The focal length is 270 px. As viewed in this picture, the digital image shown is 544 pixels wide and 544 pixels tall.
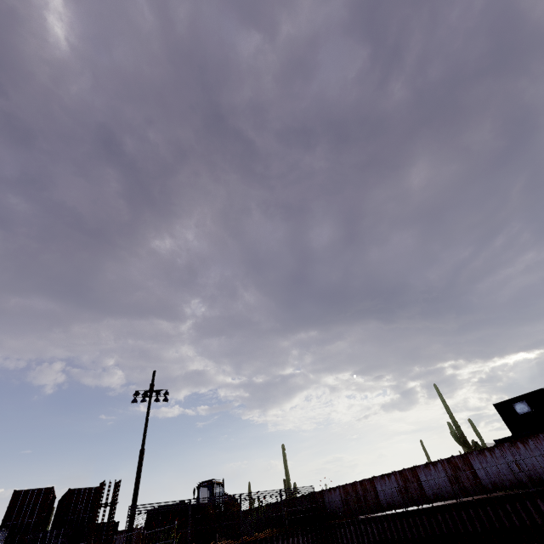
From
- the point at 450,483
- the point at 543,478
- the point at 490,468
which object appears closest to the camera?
the point at 543,478

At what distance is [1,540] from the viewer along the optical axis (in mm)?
17094

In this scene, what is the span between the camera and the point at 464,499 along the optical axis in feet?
62.9

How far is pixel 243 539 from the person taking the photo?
19062mm

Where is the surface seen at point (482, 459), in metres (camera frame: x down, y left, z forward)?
(12.39, -13.91, 17.98)

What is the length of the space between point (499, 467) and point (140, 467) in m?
23.3

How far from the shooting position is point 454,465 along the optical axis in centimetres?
1902

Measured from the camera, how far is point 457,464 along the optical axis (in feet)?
61.9

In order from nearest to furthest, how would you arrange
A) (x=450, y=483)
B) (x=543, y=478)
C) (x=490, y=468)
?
1. (x=543, y=478)
2. (x=490, y=468)
3. (x=450, y=483)

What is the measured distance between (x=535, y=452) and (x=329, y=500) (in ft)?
56.2

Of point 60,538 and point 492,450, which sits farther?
point 60,538

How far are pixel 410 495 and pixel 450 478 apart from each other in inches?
187

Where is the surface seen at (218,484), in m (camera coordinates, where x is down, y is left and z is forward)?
(19.29, 4.91, 24.73)

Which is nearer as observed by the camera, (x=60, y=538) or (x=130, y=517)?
(x=130, y=517)

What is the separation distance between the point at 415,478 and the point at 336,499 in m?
8.24

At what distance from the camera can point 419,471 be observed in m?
20.5

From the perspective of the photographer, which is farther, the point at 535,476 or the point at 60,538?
the point at 60,538

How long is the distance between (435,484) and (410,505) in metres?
2.64

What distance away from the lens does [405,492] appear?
20703 mm

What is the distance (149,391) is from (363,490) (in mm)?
19756

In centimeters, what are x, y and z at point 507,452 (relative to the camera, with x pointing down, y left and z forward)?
(1140, -1489, 1717)

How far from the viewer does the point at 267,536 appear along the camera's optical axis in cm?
2002

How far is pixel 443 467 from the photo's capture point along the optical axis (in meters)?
19.5
